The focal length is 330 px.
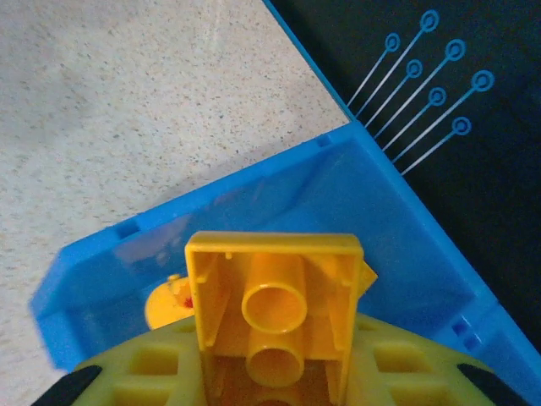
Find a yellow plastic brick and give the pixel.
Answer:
(275, 288)

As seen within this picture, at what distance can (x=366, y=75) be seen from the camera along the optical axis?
14.95 inches

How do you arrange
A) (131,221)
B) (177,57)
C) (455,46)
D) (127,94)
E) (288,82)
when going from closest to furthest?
(131,221)
(455,46)
(127,94)
(177,57)
(288,82)

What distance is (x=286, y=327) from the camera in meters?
0.067

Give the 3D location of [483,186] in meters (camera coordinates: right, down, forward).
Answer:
(0.204, -0.019, 0.316)

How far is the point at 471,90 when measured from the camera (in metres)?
0.292

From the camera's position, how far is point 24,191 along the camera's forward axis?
271 mm

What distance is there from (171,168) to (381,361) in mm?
277

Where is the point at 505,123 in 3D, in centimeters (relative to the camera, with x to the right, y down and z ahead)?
(19.9, -7.1, 27.9)

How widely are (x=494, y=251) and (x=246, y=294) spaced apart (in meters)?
0.354

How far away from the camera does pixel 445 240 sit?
8.46 inches

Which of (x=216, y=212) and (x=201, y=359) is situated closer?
(x=201, y=359)

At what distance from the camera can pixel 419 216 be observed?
219mm

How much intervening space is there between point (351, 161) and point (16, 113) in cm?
29.8

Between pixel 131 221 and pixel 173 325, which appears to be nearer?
pixel 173 325

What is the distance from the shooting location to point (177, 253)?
234 mm

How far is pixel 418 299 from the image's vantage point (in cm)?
24.3

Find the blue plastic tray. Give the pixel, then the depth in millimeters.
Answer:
[254,203], 237 millimeters

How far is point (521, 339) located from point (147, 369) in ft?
0.739
